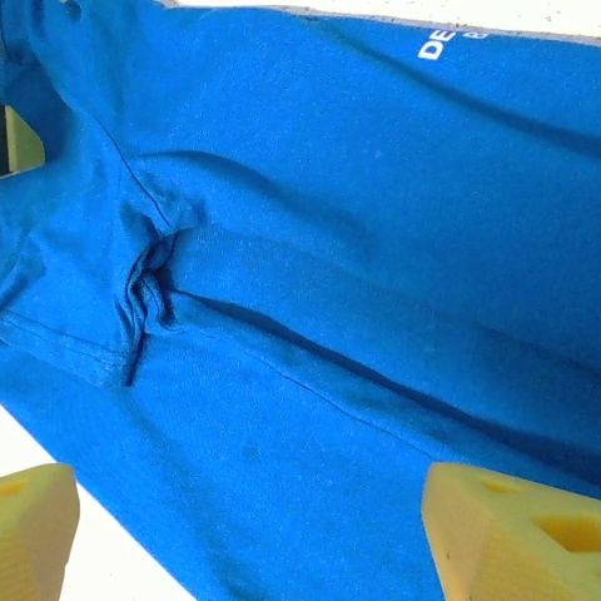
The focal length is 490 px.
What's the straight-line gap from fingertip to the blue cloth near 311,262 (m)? The fingertips are 0.112 m from the blue cloth near 311,262.
